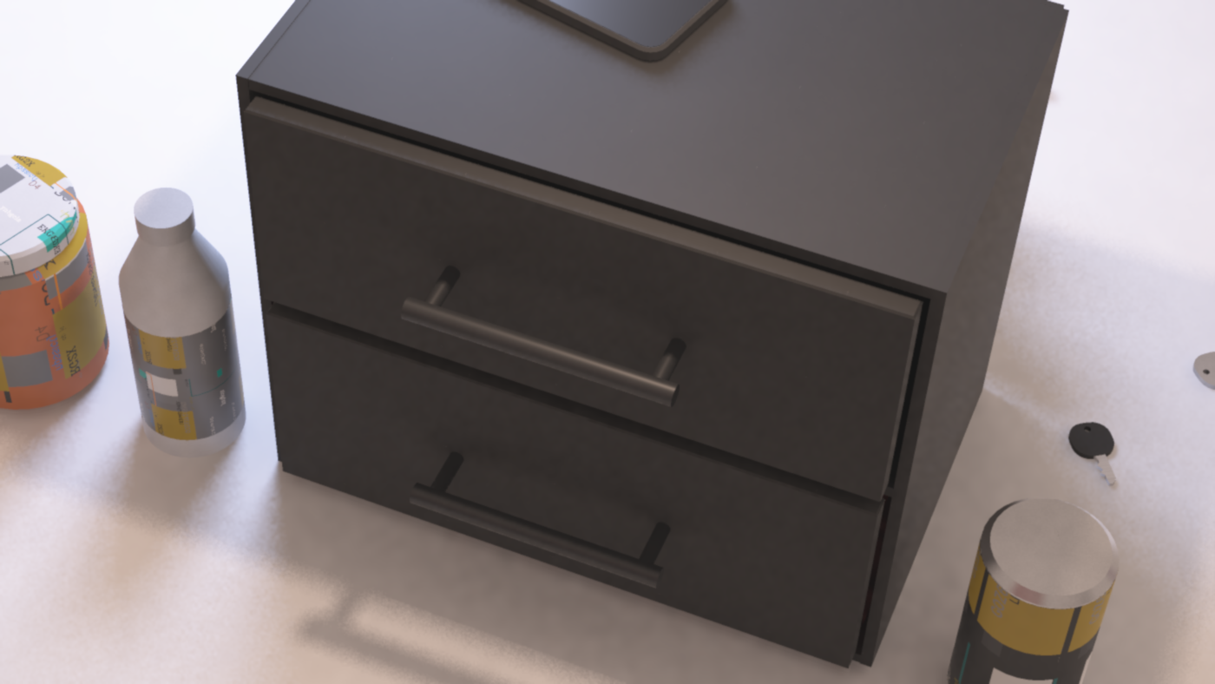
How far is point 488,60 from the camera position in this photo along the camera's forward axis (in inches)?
43.02

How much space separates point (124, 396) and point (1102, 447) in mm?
551

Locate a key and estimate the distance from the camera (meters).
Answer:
(1093, 446), 1.307 meters

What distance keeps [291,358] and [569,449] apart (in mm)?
155

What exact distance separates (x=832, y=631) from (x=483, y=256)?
0.885 feet

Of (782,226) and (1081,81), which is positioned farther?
(1081,81)

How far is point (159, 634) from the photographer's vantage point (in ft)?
3.947

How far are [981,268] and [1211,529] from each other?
261mm

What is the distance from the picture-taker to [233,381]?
4.145 ft

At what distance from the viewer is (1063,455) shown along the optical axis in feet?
4.285

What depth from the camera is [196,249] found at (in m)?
1.197

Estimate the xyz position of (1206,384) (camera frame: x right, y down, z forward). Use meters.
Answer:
(0.346, 0.025, 1.344)

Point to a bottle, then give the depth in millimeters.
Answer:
(180, 330), 1209 millimeters

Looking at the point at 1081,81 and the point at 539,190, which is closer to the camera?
the point at 539,190

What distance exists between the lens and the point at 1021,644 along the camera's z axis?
111.3cm

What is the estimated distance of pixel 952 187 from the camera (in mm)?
1044

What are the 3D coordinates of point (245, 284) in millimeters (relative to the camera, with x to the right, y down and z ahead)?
(-214, -34, 1375)

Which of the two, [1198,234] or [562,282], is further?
[1198,234]

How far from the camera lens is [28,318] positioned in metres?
1.246
